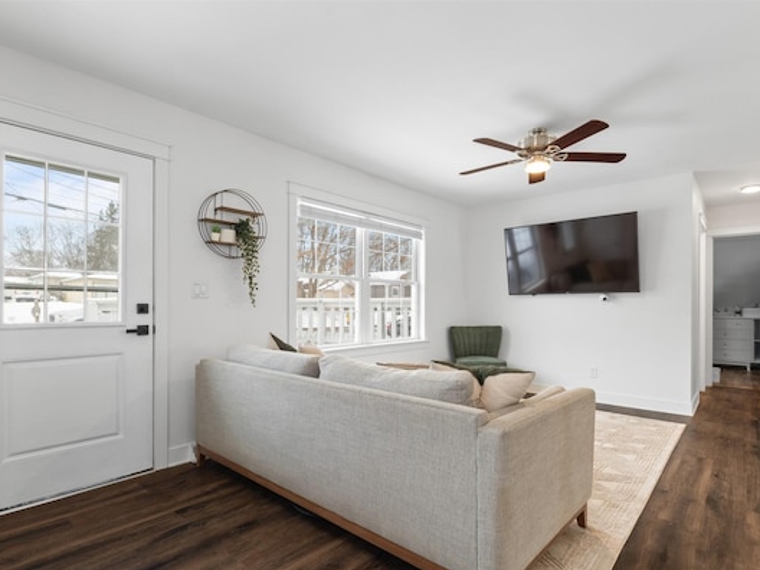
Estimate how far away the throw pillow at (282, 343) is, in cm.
309.4
